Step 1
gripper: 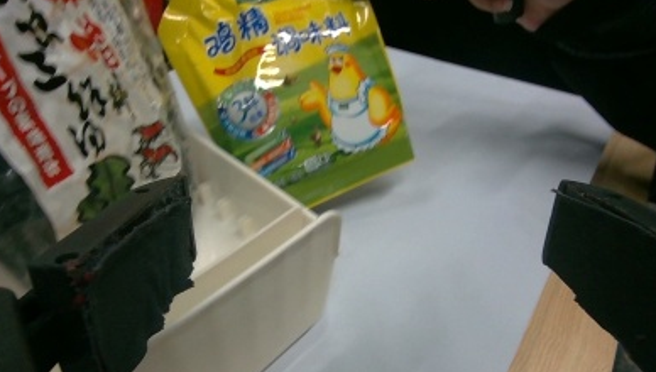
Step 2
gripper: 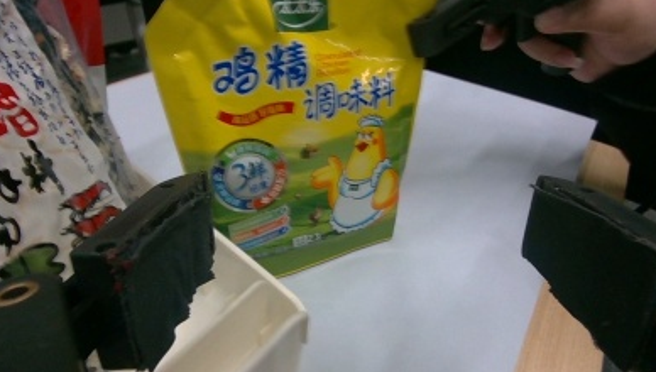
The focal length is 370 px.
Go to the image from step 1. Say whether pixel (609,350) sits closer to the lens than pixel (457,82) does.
Yes
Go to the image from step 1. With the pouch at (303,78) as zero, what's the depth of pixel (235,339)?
Approximately -0.122 m
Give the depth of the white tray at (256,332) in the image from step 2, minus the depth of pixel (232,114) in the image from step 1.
-0.063 m
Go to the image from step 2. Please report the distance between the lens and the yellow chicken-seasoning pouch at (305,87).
Approximately 0.190 m
